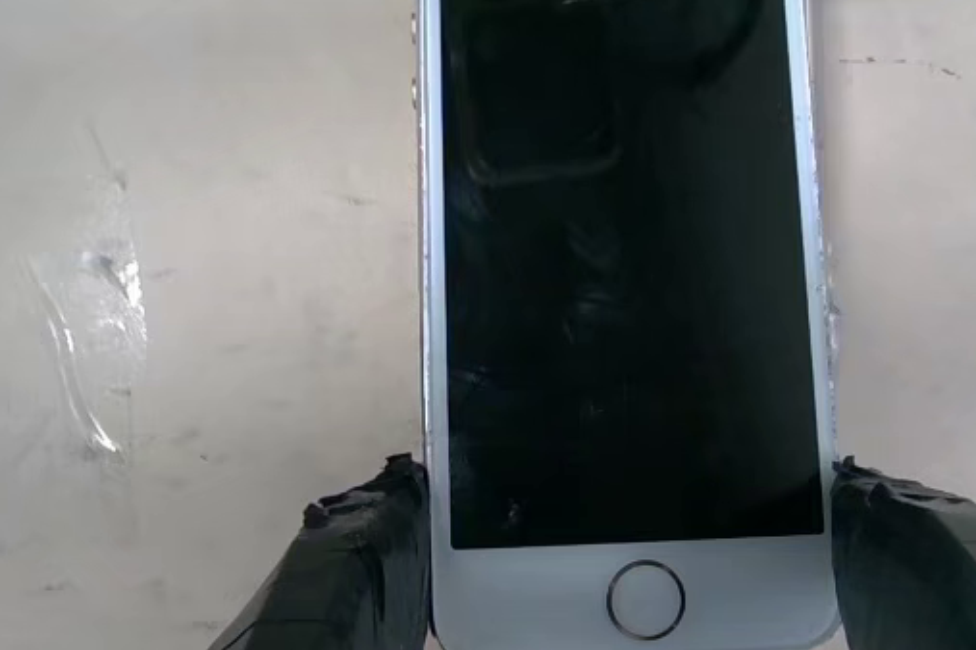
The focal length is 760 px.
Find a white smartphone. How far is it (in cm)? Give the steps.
Location: (628, 402)
Edges: (424, 324), (824, 310)
Apparent span = √((824 − 424)² + (324 − 310)²) = 400 px
Actual span ≈ 5.4 cm
Depth = focal length × actual span / apparent span = 760 × 5.4 / 400 = 10.3 cm
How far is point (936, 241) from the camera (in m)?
0.119
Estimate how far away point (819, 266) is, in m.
0.104
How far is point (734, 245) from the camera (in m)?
0.103
